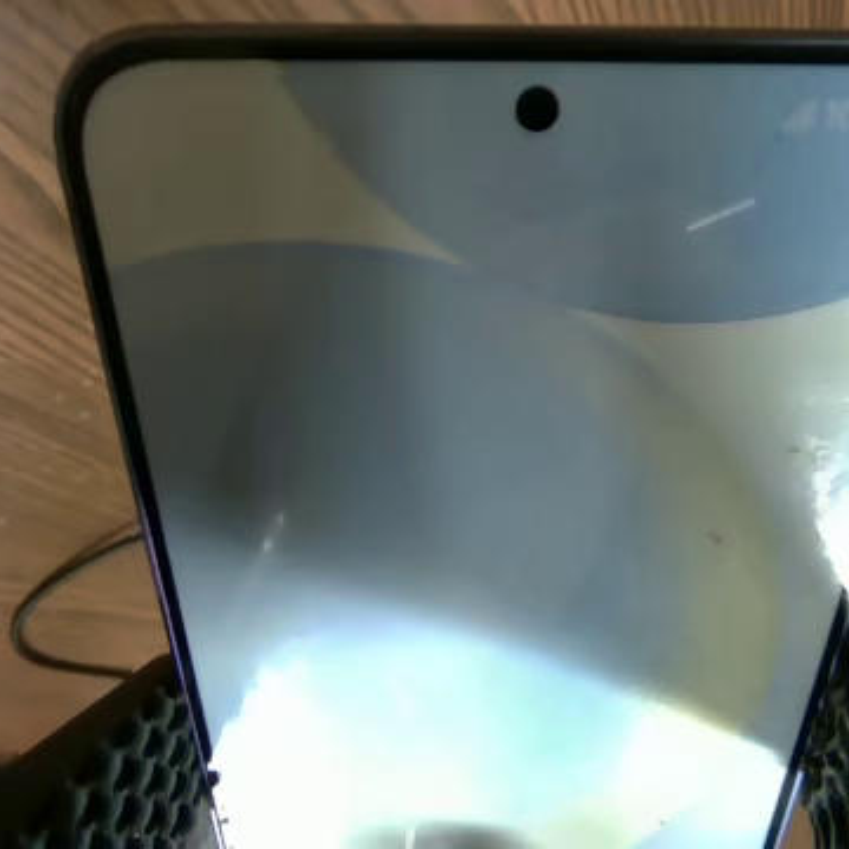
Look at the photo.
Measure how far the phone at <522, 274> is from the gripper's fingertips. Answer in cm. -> ~5.5 cm
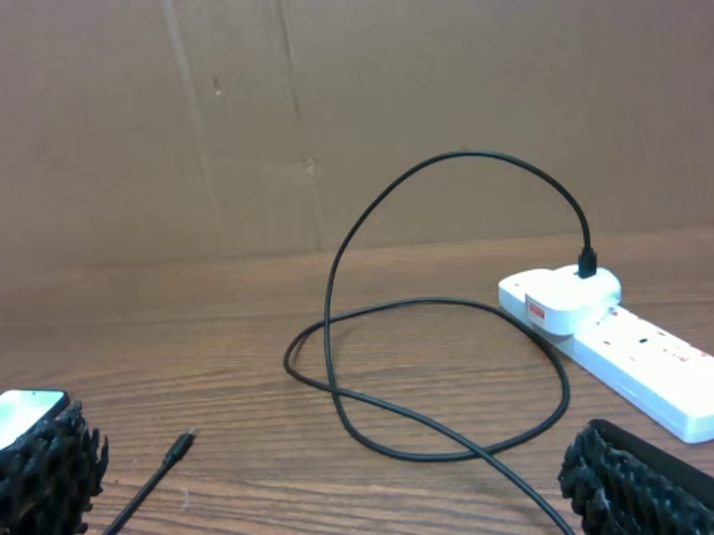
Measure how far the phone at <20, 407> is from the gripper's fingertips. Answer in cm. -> ~44.8 cm
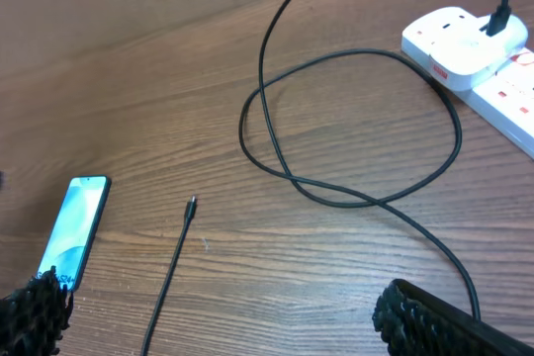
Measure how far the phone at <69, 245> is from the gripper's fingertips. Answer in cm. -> ~39.7 cm
